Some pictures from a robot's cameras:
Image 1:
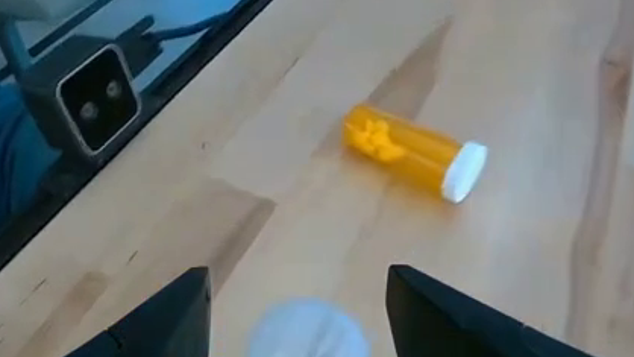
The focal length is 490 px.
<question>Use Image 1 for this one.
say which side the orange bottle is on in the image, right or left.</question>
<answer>right</answer>
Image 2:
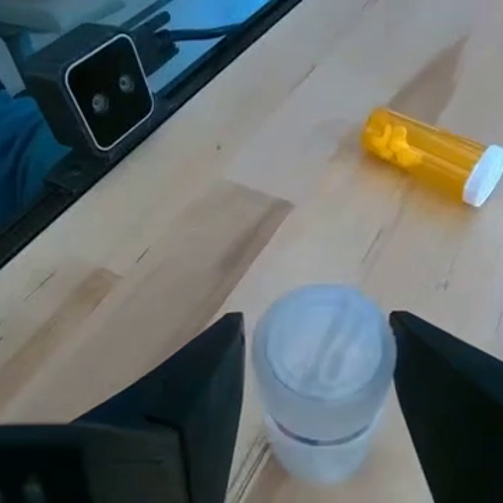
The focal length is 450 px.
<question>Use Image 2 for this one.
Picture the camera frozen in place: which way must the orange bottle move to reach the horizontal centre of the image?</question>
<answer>left</answer>
